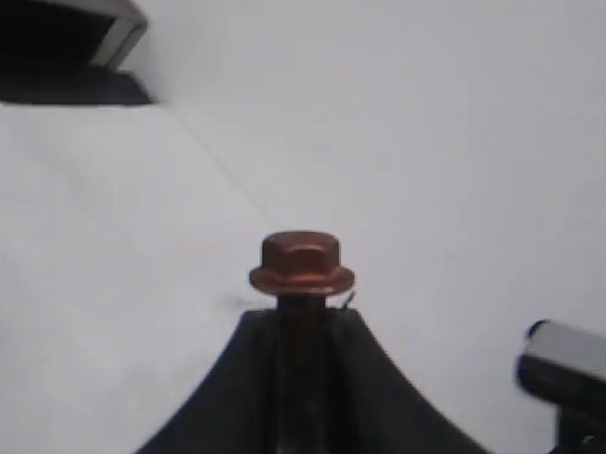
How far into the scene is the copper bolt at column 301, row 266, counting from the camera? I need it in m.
0.108
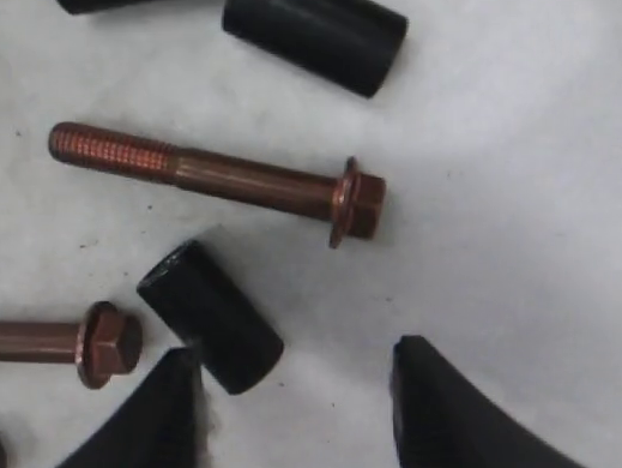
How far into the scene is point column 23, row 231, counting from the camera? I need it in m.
0.148
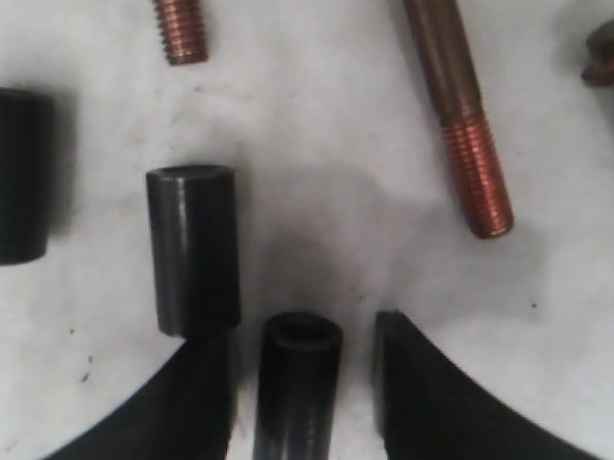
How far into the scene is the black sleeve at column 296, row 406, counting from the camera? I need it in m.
0.113
